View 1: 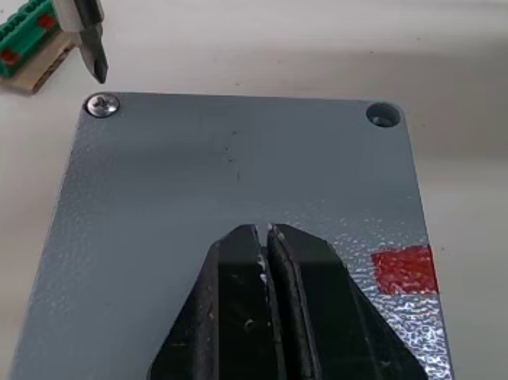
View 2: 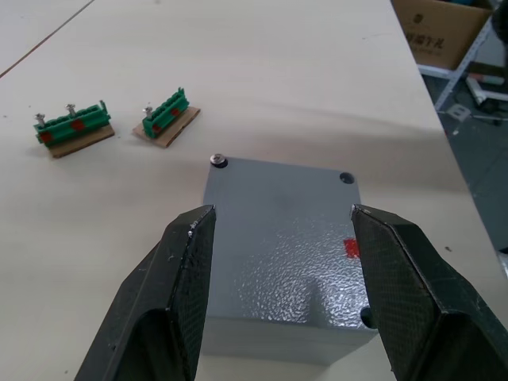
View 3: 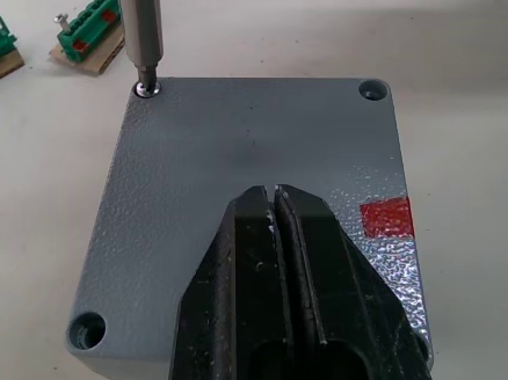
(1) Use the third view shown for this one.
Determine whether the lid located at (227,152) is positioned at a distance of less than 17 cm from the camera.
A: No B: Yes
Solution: B
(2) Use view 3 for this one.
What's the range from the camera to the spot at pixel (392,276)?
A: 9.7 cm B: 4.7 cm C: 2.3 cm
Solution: A
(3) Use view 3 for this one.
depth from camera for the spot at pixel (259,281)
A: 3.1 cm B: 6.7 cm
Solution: B
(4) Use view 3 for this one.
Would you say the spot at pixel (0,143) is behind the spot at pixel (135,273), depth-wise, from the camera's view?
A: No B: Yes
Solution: B
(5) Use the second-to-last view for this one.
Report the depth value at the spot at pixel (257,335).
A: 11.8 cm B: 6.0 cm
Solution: A
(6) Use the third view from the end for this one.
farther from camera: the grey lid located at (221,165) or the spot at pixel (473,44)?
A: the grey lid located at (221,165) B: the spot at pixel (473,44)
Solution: B
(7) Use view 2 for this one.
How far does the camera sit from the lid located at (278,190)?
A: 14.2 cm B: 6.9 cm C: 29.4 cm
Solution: A
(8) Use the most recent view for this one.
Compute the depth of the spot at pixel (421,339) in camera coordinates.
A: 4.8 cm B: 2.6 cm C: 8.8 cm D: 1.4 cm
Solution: C
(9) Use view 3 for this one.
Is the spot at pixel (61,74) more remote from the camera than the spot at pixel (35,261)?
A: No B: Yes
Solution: B
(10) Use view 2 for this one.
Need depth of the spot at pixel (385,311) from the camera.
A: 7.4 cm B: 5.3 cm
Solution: A
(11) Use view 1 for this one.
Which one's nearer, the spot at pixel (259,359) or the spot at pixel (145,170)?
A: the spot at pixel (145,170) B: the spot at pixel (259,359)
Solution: B
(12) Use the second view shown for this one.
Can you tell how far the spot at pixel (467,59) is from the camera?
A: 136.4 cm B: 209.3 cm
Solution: A
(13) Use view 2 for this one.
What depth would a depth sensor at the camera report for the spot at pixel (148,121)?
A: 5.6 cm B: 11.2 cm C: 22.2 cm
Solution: C
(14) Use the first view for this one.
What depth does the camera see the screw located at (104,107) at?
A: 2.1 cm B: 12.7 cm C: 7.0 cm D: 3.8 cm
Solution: B
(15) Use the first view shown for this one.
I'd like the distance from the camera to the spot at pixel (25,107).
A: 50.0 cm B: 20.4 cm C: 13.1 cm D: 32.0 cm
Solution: B
